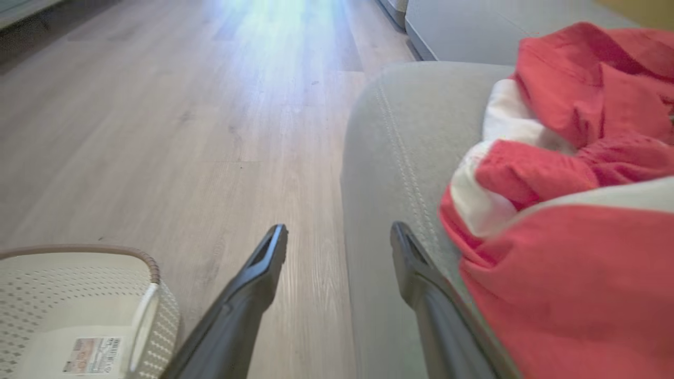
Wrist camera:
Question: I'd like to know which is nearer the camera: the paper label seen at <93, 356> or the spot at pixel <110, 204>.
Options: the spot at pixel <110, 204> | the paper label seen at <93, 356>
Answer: the paper label seen at <93, 356>

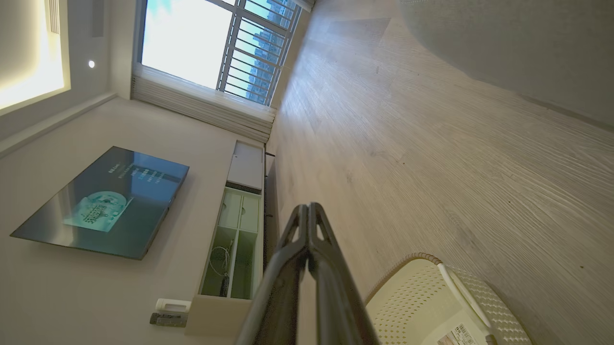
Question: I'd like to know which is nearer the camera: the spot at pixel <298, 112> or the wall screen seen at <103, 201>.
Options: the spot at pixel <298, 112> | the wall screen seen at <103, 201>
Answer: the wall screen seen at <103, 201>

